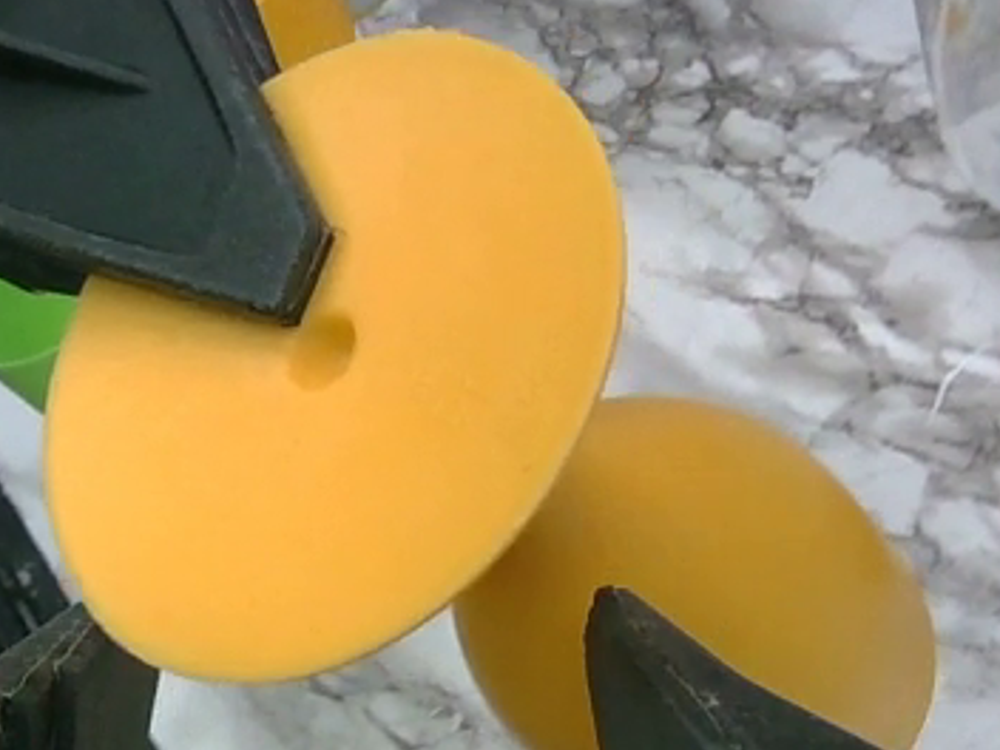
1. Determine how far the end effector tips are from the yellow cup located at [302, 7]. I need it in inches.
About 12.9 inches straight-line.
